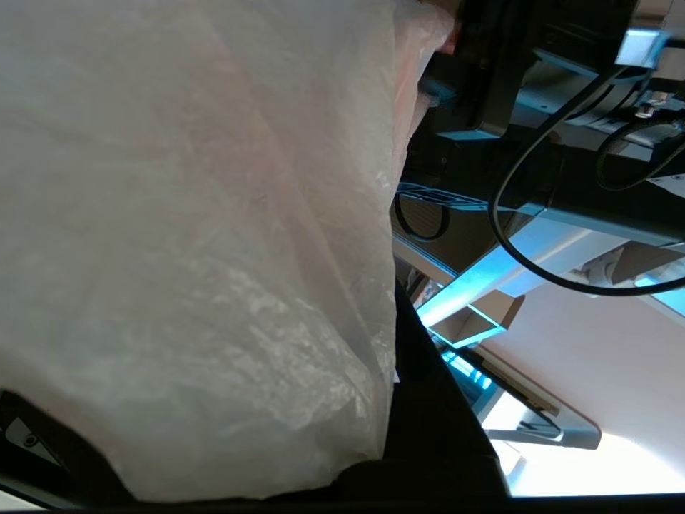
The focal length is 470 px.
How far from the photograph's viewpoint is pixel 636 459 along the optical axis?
1.774 m

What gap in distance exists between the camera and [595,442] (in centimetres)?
188.3

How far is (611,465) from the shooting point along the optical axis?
186.6cm

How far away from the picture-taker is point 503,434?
2.368m

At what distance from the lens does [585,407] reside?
1.787 meters

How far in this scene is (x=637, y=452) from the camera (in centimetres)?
175.1
